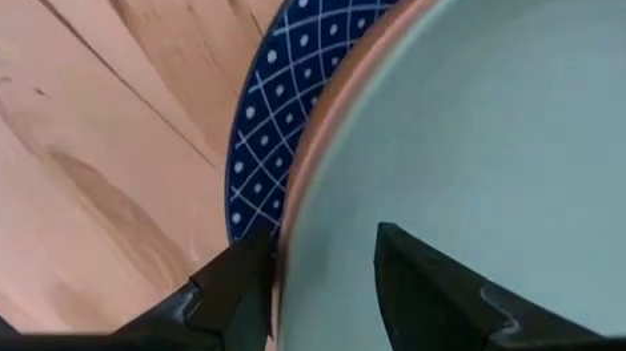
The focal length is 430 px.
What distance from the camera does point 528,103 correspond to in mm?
132

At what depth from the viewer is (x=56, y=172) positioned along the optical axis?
0.13 metres

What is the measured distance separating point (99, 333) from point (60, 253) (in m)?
0.04

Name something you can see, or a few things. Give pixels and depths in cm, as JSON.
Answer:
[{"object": "navy plate", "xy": [289, 104], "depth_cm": 12.3}]

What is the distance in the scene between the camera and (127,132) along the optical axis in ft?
0.44

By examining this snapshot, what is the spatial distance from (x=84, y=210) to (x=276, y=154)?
68 mm

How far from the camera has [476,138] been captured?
0.428 feet

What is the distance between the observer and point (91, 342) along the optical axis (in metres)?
0.03

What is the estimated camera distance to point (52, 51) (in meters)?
0.12

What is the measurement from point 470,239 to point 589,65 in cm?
6.3

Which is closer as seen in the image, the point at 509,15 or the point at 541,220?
the point at 509,15

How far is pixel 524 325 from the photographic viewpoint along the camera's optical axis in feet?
0.20

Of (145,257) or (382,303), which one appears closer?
(382,303)

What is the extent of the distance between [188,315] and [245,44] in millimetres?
94

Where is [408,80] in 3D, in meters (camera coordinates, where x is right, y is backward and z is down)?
(0.024, -0.110, -0.024)

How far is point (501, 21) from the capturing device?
0.11 meters

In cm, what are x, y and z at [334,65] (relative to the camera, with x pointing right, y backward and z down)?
(0.6, -12.5, -3.2)
